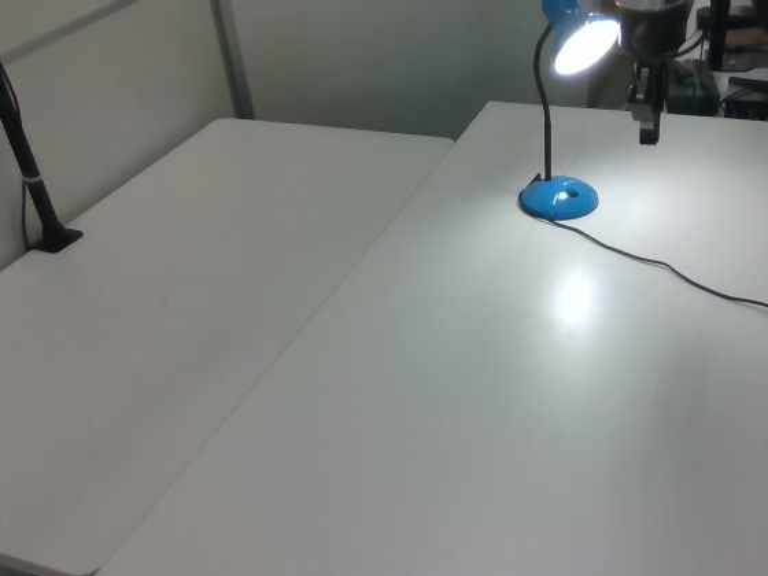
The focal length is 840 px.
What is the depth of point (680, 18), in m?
0.926
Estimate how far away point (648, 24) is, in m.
0.935
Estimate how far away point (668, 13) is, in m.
0.926
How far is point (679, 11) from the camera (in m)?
0.925
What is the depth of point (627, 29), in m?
0.942
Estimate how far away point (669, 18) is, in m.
0.918
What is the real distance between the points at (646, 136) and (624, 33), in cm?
13.8
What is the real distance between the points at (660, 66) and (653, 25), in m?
0.069
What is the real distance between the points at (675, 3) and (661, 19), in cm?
2.2
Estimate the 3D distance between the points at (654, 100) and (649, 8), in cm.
12.3
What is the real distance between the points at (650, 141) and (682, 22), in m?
0.154
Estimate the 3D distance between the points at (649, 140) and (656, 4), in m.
0.182
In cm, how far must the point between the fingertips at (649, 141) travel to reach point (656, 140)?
1.4
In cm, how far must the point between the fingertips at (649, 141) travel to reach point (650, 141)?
1.7
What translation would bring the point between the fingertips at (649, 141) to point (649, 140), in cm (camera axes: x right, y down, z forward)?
-0.4, 0.2, -1.7
